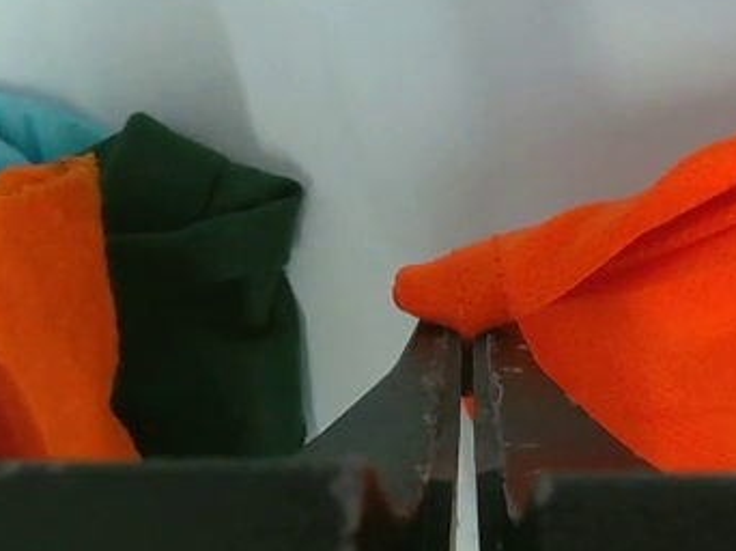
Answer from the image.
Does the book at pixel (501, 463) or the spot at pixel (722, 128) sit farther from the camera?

I don't see the book anywhere in the frame.

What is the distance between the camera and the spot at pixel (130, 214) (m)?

0.198 m or so.

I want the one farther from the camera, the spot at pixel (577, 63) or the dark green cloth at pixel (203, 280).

I'd go with the dark green cloth at pixel (203, 280).

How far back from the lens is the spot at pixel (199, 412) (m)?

About 0.202 m from the camera.

